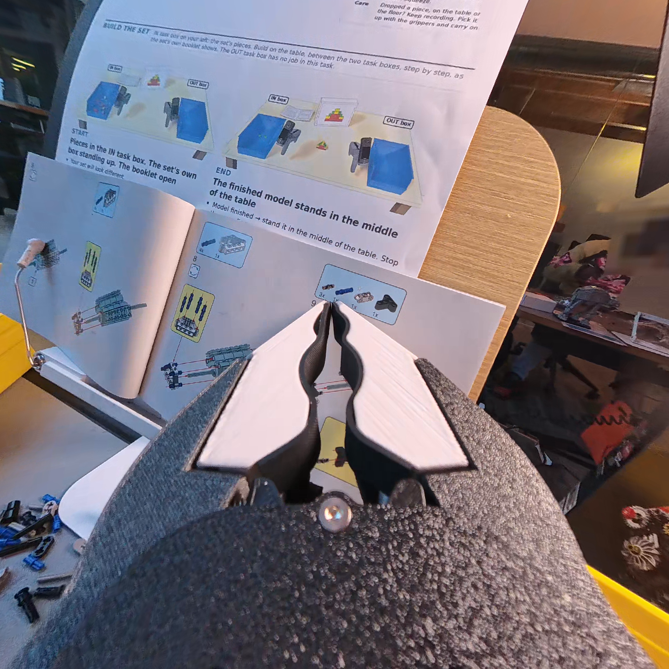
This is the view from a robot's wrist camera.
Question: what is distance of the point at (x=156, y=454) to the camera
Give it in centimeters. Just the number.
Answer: 6.6

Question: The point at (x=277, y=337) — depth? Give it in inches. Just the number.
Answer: 4.2

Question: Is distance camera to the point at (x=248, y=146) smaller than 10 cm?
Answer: No

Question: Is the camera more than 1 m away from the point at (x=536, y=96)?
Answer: Yes

